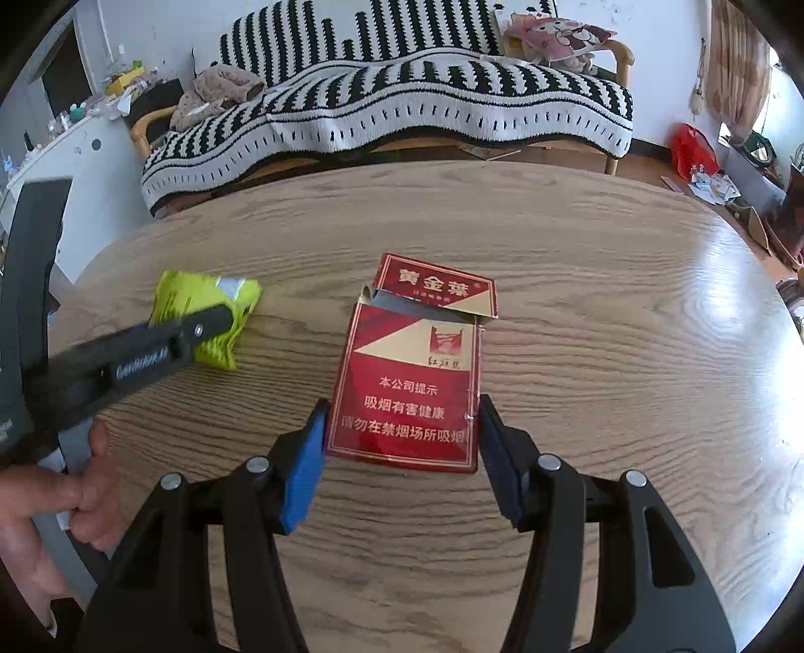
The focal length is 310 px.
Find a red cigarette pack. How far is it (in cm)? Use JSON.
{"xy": [406, 398], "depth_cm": 11.1}
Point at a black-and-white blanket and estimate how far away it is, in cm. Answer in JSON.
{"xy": [327, 100], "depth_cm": 61.8}
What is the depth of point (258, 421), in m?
0.161
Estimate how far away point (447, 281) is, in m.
0.138
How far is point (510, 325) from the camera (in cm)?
17.6
